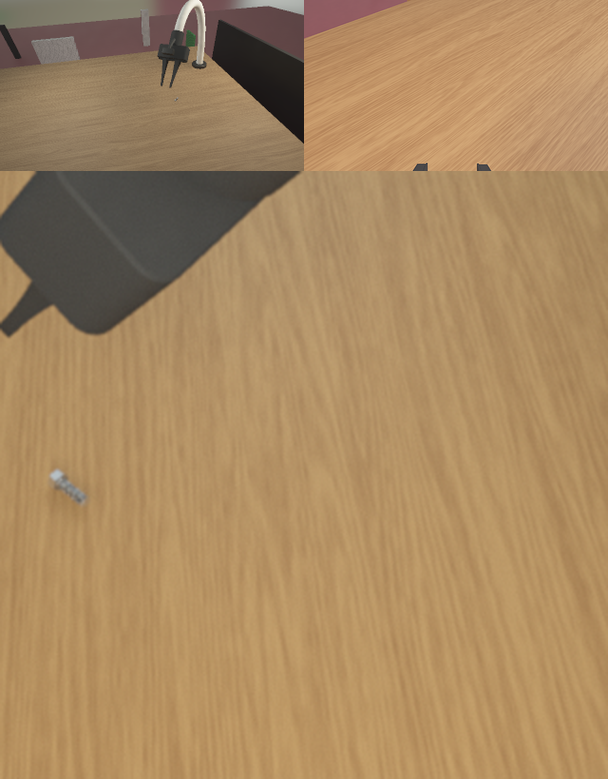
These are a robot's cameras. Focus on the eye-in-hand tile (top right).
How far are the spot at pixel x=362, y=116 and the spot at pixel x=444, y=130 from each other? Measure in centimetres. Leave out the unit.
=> 12.7
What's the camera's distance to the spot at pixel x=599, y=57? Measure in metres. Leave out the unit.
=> 0.324
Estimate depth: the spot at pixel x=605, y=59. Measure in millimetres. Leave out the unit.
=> 321
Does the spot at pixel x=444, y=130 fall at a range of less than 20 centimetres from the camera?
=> no
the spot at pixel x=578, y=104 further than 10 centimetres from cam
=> yes
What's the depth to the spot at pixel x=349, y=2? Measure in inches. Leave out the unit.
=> 82.9
